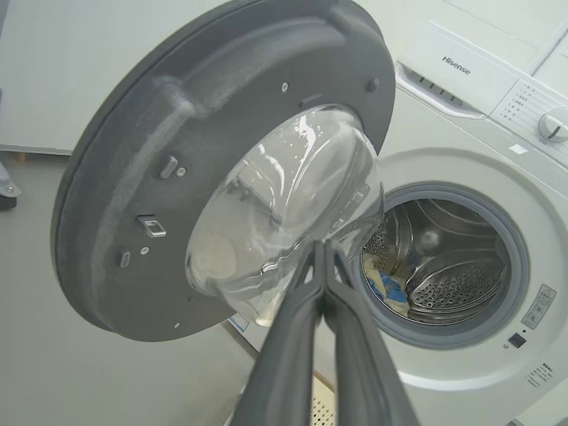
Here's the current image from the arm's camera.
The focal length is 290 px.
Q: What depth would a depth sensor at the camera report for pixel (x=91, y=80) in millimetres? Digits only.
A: 880
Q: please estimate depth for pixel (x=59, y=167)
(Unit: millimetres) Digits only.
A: 1010
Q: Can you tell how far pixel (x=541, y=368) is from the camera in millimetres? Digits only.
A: 438
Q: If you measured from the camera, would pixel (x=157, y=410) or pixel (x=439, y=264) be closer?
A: pixel (x=157, y=410)
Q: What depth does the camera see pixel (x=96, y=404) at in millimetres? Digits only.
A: 526
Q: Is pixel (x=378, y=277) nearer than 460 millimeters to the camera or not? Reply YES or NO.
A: NO
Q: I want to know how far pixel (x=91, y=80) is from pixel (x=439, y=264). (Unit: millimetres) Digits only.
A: 1137
